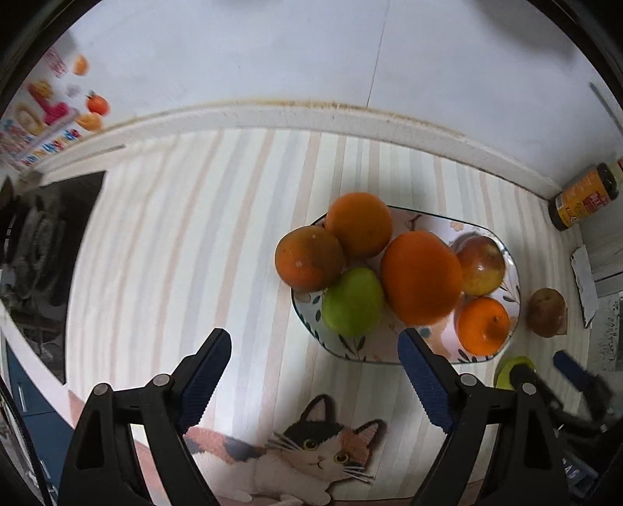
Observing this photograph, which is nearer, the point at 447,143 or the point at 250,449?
the point at 250,449

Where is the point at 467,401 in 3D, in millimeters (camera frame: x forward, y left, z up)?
(56, -50, -44)

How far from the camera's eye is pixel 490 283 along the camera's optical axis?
0.185 m

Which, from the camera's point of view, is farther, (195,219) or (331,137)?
(331,137)

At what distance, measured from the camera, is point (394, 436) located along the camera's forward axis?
19.8cm

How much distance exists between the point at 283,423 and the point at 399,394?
0.407 ft

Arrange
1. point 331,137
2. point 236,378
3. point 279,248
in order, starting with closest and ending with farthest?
point 279,248 → point 236,378 → point 331,137

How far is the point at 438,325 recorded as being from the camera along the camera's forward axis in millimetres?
221

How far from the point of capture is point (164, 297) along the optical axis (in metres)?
0.237

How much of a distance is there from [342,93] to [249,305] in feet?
0.888

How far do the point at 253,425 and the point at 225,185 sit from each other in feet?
0.920

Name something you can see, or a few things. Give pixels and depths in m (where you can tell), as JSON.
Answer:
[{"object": "green fruit", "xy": [352, 302], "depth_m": 0.180}, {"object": "sauce bottle", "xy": [584, 197]}, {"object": "loose apple", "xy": [547, 317]}, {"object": "colourful box", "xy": [39, 121]}, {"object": "oval patterned plate", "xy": [428, 222], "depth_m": 0.234}]

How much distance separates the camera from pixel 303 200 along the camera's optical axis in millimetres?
266

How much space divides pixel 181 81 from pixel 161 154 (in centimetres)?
12.4

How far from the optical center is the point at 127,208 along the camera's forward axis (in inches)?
10.50

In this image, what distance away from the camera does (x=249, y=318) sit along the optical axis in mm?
233

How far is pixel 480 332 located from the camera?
0.580 ft

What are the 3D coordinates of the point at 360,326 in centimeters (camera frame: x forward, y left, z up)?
(18.1, -3.8, -4.9)
